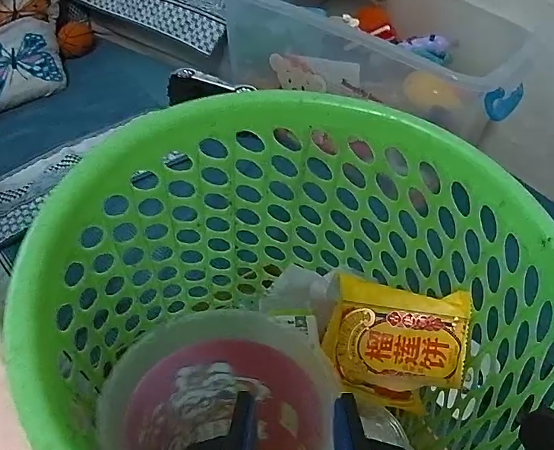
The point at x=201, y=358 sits 19 cm from the camera.
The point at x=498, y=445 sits 20 cm from the camera.
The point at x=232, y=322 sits 19 cm from the camera.
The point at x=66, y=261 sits 19 cm from the camera.
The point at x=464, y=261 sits 28 cm from the camera.
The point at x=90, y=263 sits 22 cm from the camera.
